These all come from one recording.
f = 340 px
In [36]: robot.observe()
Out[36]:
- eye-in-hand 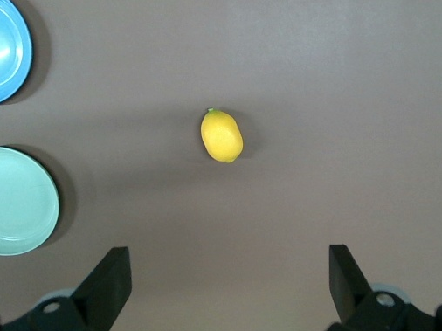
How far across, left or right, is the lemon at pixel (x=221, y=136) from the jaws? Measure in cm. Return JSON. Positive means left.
{"left_cm": 3}
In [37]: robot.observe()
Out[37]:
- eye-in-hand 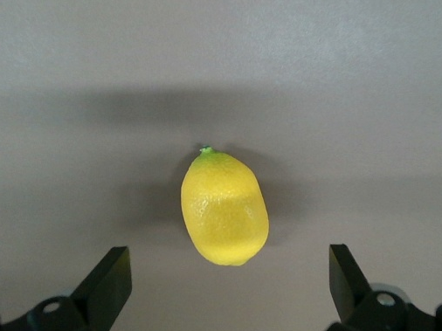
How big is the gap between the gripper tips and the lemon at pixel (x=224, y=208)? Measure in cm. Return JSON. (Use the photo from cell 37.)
{"answer_cm": 7}
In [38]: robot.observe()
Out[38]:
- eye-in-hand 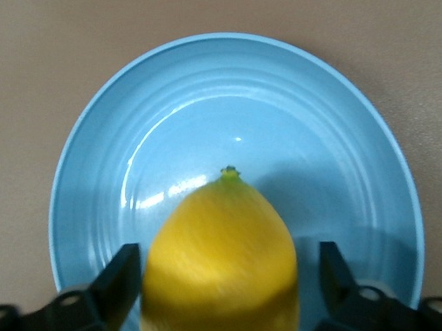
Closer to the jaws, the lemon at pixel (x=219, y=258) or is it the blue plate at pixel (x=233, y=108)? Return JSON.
{"answer": "lemon"}
